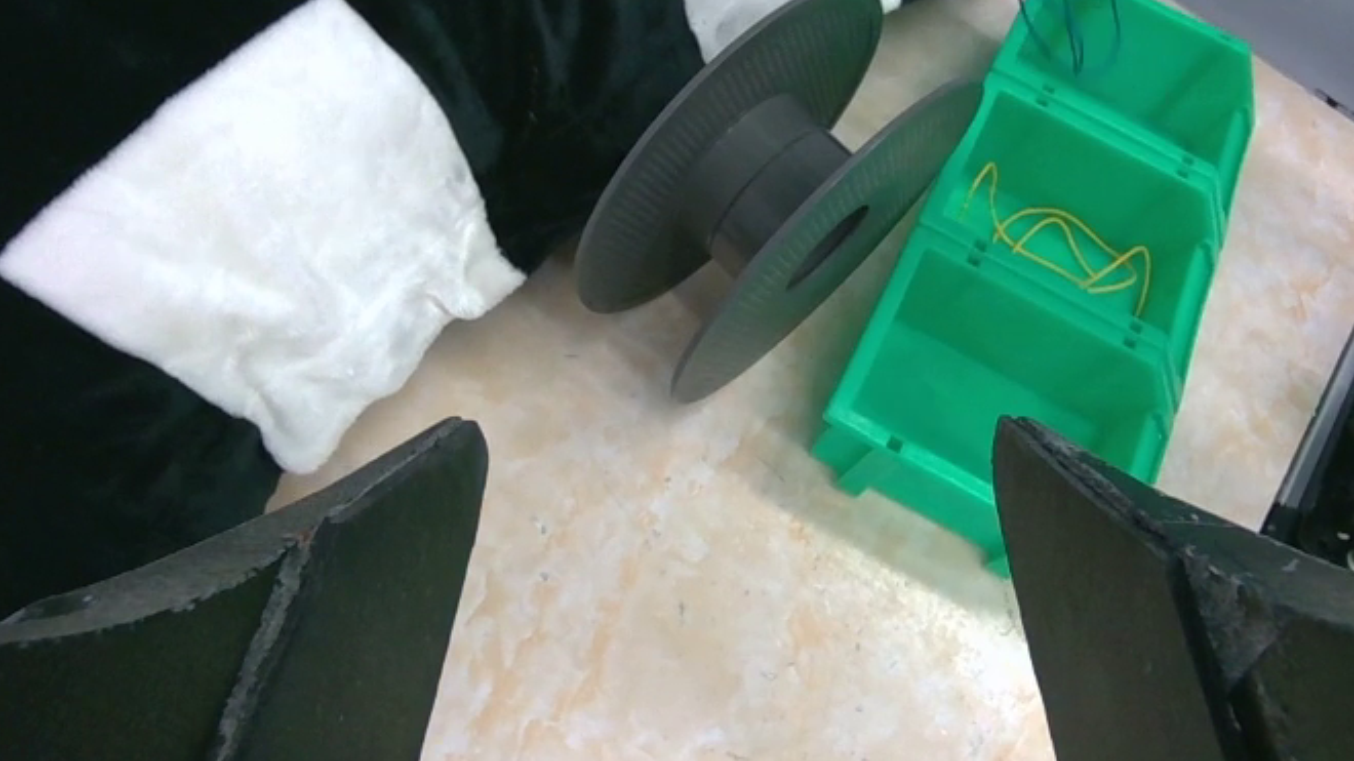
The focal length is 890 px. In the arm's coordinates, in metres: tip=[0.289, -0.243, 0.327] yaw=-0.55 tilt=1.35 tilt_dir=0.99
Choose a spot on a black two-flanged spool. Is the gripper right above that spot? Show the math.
Black two-flanged spool: at (743, 193)
Where the gripper would land: (650, 653)
Gap right in the image ~ 0.027 m
Gap up in the image ~ 0.176 m
Image right, in the arm's axes = (cos(yaw), sin(yaw)) = (cos(-0.55), sin(-0.55)) = (0.853, -0.523)
Image up, in the arm's axes = (-sin(yaw), cos(yaw)) = (0.523, 0.853)
Move = gap right * image right + gap up * image up = 0.027 * (0.853, -0.523) + 0.176 * (0.523, 0.853) = (0.115, 0.136) m
Target = tip + move = (0.289, -0.243) + (0.115, 0.136) = (0.404, -0.107) m
Length of the move = sqrt(0.115**2 + 0.136**2) = 0.178 m
Lined up (within 0.02 m)? 0.178 >= 0.02, so no
